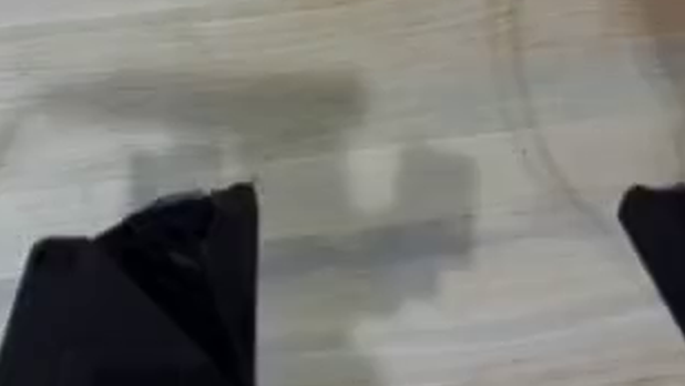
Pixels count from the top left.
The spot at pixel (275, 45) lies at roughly 0.46 m from the camera.
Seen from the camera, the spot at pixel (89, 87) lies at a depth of 0.44 m.
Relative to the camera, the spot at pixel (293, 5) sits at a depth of 0.46 m.
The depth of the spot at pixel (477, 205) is 0.48 m.
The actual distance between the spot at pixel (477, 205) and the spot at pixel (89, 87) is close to 0.23 m.
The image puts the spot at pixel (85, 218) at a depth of 0.44 m.
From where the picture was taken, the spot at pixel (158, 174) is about 0.45 m away.
